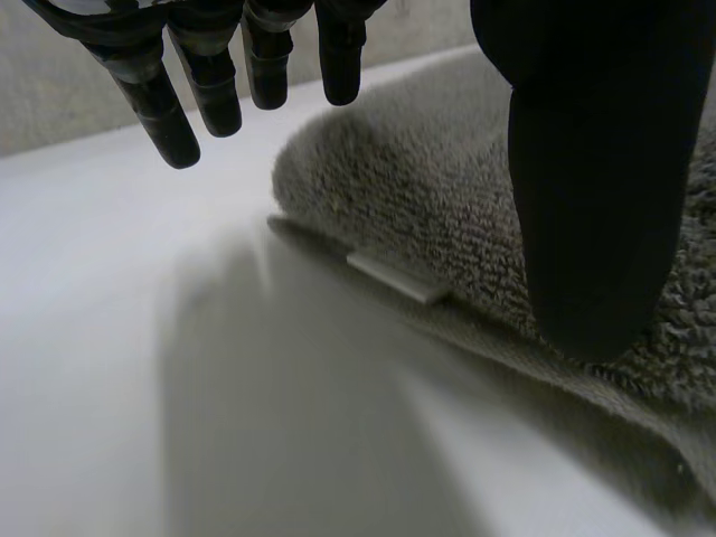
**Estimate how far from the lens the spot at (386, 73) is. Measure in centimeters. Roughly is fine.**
Close to 62 centimeters.

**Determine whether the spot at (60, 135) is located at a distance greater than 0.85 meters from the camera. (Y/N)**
N

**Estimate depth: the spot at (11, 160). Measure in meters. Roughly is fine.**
Close to 0.54 meters.

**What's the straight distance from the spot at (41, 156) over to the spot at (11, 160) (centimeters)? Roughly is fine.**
Roughly 5 centimeters.

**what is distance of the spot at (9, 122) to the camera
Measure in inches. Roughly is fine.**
22 inches from the camera.

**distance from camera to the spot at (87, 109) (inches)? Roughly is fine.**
Close to 23 inches.

